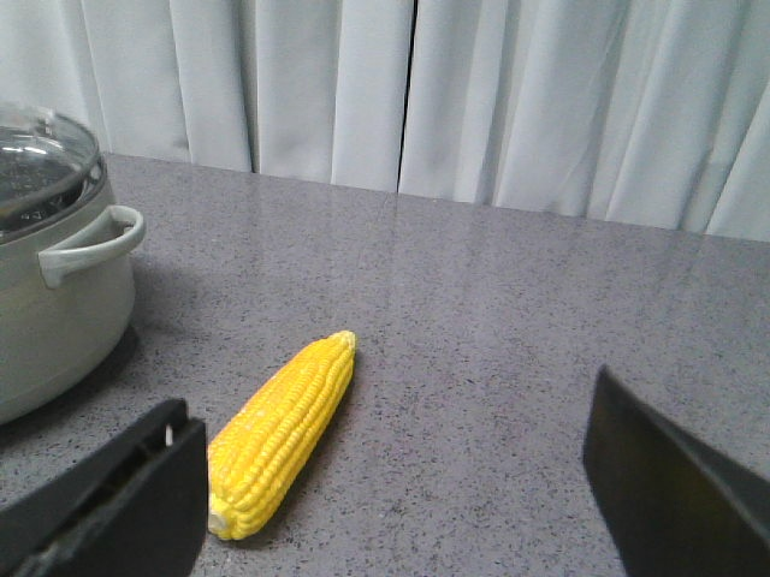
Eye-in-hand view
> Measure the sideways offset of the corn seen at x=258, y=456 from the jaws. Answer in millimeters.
Looks like 71 mm to the left.
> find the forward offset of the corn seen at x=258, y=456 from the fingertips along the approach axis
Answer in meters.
It's 0.170 m.
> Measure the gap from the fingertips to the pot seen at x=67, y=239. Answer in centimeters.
I'd put it at 31.1 cm.
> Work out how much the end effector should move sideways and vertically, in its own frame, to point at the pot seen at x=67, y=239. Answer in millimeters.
The gripper should go 192 mm to the left and 35 mm down.
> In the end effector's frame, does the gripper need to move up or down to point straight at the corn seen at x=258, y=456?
Go down.
